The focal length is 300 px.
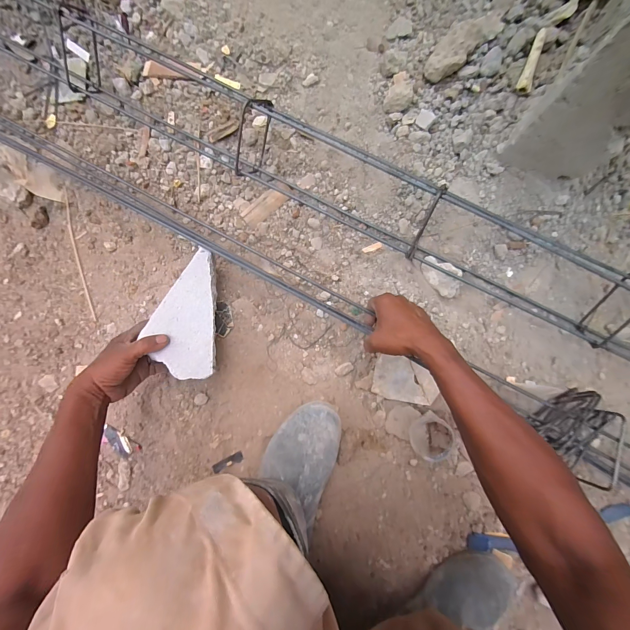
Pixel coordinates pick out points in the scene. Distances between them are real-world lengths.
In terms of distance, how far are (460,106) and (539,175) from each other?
0.595 feet

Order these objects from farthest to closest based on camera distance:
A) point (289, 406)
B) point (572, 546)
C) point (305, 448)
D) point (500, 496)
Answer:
point (289, 406), point (305, 448), point (500, 496), point (572, 546)

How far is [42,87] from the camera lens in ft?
1.85

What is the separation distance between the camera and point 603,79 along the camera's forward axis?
0.34 m

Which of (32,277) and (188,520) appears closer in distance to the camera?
(188,520)

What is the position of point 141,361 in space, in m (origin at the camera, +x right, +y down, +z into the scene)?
(-0.281, 0.075, 0.478)

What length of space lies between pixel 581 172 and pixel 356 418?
21.23 inches

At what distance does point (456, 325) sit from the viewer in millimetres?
544

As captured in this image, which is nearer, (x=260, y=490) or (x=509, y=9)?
(x=260, y=490)

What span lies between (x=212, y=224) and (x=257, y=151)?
166 mm

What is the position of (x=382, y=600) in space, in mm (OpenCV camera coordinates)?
(114, 483, 500)

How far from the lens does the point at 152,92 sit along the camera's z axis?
574 mm

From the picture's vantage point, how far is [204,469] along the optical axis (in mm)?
537

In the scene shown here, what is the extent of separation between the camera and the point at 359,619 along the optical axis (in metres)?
0.49

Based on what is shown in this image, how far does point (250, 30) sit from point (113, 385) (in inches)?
27.03

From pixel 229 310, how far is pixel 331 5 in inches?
23.94

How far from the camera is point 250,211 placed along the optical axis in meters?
0.56

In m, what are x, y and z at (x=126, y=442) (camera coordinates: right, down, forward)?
(-0.343, 0.231, 0.537)

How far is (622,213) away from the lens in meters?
0.53

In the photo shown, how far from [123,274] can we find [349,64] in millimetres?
588

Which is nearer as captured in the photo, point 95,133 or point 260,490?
point 260,490

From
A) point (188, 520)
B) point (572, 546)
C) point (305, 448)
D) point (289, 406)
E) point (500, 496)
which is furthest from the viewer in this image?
point (289, 406)

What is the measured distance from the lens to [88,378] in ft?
1.31
